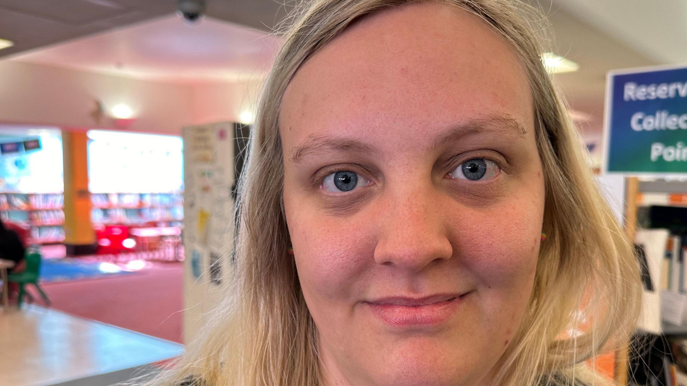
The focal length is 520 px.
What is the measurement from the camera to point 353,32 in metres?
0.86

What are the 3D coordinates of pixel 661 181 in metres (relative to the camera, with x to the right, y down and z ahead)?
(1.22, -0.04, 1.92)

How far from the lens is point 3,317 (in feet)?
22.8

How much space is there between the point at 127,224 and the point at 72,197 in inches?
82.8

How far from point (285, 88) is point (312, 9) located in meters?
0.14

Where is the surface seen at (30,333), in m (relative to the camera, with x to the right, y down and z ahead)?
(-3.51, 1.58, 6.17)

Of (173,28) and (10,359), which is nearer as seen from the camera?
(10,359)

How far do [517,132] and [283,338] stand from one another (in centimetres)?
59

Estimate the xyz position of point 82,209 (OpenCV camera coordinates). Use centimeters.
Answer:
(-598, 37, 1252)

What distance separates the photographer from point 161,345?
564cm

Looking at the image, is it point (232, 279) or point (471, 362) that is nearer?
point (471, 362)

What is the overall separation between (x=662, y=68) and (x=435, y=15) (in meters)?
1.76

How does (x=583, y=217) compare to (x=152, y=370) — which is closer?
(x=583, y=217)

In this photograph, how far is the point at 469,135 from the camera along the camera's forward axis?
30.2 inches

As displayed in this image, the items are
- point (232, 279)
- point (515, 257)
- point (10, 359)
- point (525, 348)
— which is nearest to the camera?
point (515, 257)

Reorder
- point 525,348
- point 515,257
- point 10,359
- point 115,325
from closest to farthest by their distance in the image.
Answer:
point 515,257 < point 525,348 < point 10,359 < point 115,325

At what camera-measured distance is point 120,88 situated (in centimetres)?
1067

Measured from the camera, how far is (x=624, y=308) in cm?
105

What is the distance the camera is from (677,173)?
6.68 ft

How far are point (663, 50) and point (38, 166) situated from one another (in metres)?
15.2

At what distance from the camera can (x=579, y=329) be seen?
3.60 feet

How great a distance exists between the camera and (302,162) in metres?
0.84

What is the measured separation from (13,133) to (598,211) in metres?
16.5
